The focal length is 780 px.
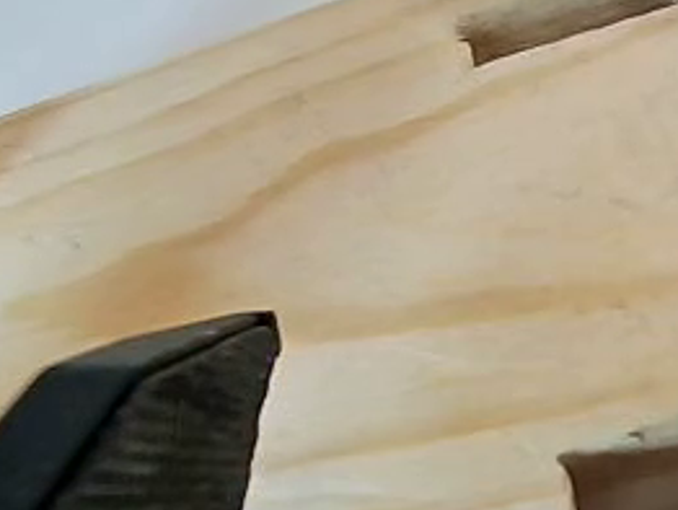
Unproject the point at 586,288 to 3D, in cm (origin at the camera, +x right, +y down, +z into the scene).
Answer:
(3.6, 0.5, 11.2)

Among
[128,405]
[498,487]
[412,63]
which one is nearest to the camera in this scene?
[128,405]

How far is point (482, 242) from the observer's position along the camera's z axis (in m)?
0.125

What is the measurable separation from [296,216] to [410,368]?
0.042 m

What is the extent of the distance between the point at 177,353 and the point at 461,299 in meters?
0.052

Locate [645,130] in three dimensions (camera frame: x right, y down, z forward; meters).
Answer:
(0.050, -0.021, 0.123)

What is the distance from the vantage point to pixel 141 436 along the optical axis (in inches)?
2.84

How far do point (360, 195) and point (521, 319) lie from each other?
42 mm

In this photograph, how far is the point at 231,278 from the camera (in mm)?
144

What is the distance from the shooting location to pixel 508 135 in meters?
0.136

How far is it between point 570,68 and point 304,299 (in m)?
0.063

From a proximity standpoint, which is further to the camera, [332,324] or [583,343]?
[332,324]

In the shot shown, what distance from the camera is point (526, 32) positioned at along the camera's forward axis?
15.6cm

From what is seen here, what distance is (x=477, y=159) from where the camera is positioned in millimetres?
136

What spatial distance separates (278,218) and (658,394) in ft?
0.254

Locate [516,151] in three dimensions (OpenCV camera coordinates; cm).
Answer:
(3.1, -1.8, 13.3)

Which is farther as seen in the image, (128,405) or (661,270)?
(661,270)

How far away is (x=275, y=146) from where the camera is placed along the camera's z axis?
0.161 metres

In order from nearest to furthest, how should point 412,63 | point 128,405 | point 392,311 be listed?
point 128,405
point 392,311
point 412,63

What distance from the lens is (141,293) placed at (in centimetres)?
15.2

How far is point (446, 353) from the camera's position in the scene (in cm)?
11.6

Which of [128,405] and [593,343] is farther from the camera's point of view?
[593,343]

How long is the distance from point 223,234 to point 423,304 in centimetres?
4.6
